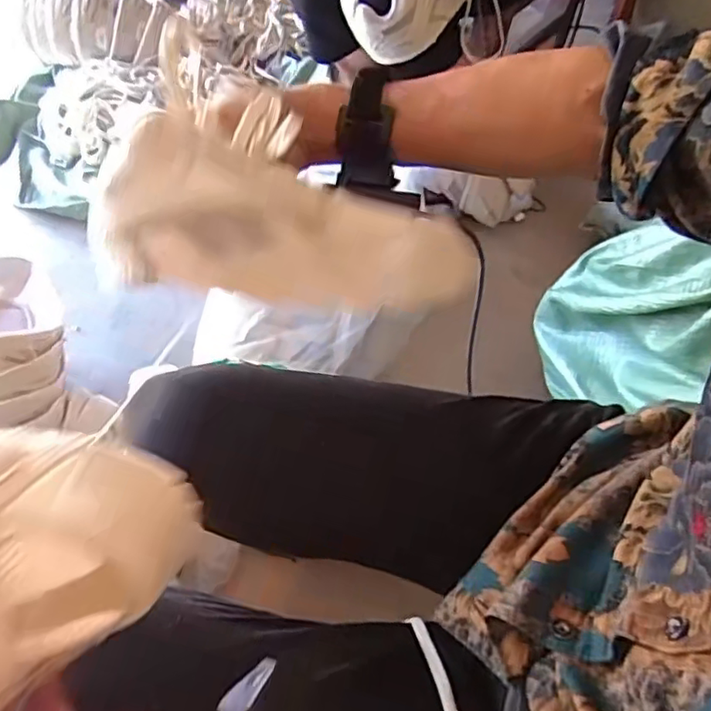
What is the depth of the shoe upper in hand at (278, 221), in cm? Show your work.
Edge pixels: (110, 156), (461, 294)
Physical size ~ 19.6 cm
Size in pixels = sqrt((461 - 110)**2 + (294 - 156)**2) = 377 px
Focal length ~ 620 px
Depth = focal length * physical size / size in pixels = 620 * 19.6 / 377 = 32.2 cm
